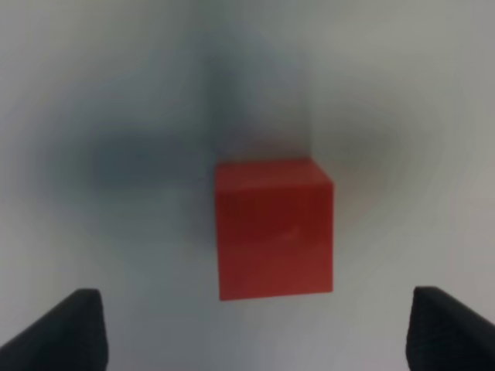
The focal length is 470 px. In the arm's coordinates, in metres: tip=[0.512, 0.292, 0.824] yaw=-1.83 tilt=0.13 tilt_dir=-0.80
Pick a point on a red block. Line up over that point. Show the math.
Red block: at (274, 204)
Where the gripper would land: (254, 250)
Gap right in the image ≈ 0.007 m
Gap up in the image ≈ 0.015 m
Image right, in the arm's axes = (cos(yaw), sin(yaw)) = (cos(-1.83), sin(-1.83)) = (-0.256, -0.967)
Image up, in the arm's axes = (-sin(yaw), cos(yaw)) = (0.967, -0.256)
Move = gap right * image right + gap up * image up = 0.007 * (-0.256, -0.967) + 0.015 * (0.967, -0.256) = (0.013, -0.011) m
Goal = tip + move = (0.512, 0.292) + (0.013, -0.011) = (0.525, 0.281) m
Distance to move = sqrt(0.013^2 + (-0.011)^2) = 0.017 m
Already lined up (within 0.02 m)? 0.017 < 0.02, so yes
